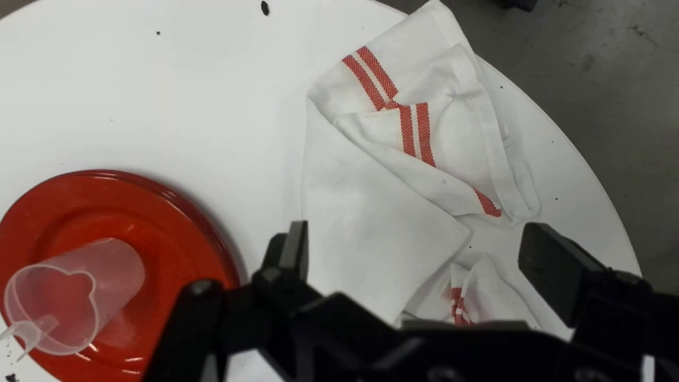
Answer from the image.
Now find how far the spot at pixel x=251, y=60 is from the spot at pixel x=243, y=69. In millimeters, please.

About 11 mm, straight-line.

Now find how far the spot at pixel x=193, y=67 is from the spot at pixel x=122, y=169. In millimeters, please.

About 129 mm, straight-line.

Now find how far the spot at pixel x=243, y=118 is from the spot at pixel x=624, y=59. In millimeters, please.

About 1006 mm, straight-line.

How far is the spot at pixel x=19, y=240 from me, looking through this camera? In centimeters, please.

Estimated at 39.7 cm.

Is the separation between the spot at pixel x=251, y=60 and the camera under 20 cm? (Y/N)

N

